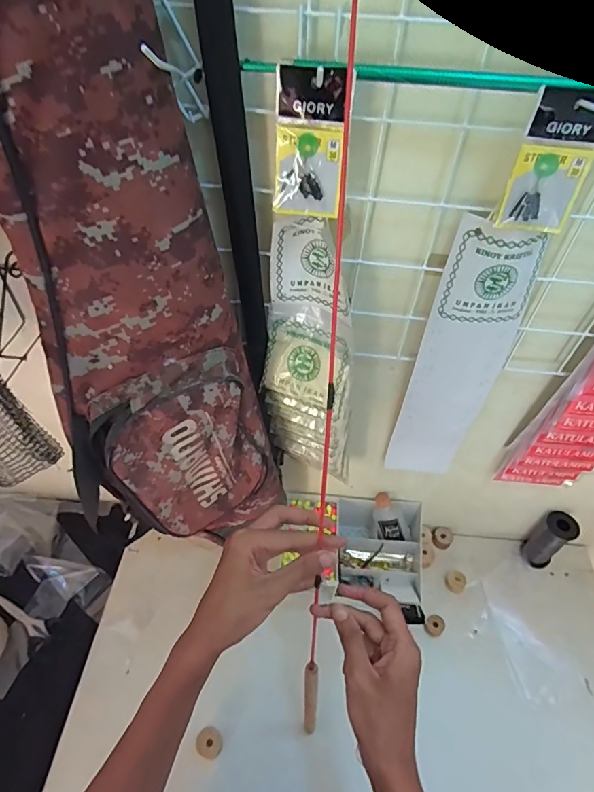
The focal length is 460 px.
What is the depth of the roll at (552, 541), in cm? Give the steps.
Opposite edges: (524, 559), (571, 516)
Real size: about 11.0 cm
Apparent size = sqrt((571 - 524)^2 + (559 - 516)^2) = 64 px
Distance from the camera = focal length * real size / apparent size = 460 * 11.0 / 64 = 79.1 cm
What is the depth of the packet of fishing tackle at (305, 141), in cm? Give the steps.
Opposite edges: (312, 66), (302, 216)
Real size: about 11.1 cm
Apparent size = sqrt((312 - 302)^2 + (216 - 66)^2) = 150 px
Distance from the camera = focal length * real size / apparent size = 460 * 11.1 / 150 = 34.0 cm
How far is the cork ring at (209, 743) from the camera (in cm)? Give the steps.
Opposite edges: (209, 726), (209, 760)
Real size: about 4.5 cm
Apparent size = 760 - 726 = 34 px
Distance from the camera = focal length * real size / apparent size = 460 * 4.5 / 34 = 60.9 cm
